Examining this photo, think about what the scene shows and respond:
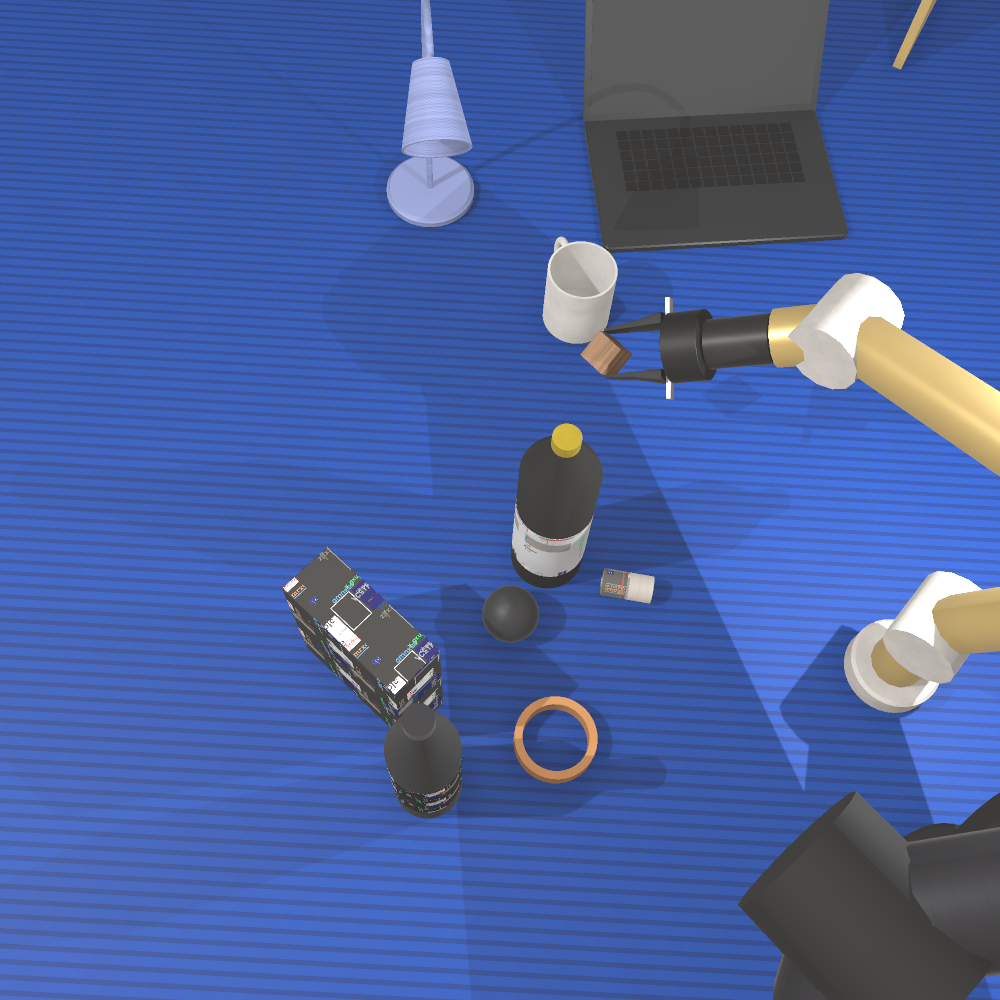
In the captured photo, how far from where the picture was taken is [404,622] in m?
1.140

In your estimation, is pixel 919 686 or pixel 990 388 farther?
pixel 919 686

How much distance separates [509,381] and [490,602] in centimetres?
33.6

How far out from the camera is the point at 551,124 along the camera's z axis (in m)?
1.684

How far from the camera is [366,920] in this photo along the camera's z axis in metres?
1.210

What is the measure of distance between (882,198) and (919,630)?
763 millimetres

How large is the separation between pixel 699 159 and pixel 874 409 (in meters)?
0.457

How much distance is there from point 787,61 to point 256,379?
90.3cm

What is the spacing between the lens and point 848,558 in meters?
1.403

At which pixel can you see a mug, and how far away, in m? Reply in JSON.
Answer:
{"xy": [579, 279], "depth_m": 1.537}

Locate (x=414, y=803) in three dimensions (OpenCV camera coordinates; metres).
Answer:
(-0.089, 0.317, 1.177)

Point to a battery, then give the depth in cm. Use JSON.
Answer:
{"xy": [627, 585], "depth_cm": 134.5}

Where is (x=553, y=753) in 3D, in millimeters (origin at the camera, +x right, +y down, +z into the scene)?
(61, 290, 1291)

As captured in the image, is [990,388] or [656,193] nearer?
[990,388]

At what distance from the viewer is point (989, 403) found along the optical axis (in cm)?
100.2

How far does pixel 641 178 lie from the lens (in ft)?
5.347

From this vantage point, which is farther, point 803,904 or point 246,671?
point 246,671

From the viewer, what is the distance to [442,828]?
125.2 cm

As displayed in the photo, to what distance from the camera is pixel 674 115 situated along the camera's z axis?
1.681 m
